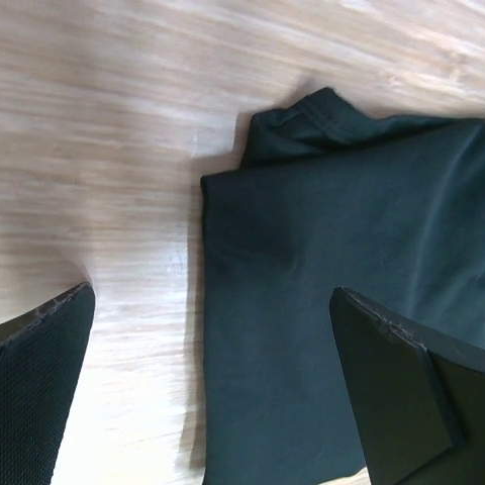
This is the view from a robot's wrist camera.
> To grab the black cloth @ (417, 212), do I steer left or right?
Right.
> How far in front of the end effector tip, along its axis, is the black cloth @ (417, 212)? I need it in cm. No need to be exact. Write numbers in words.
Five centimetres.
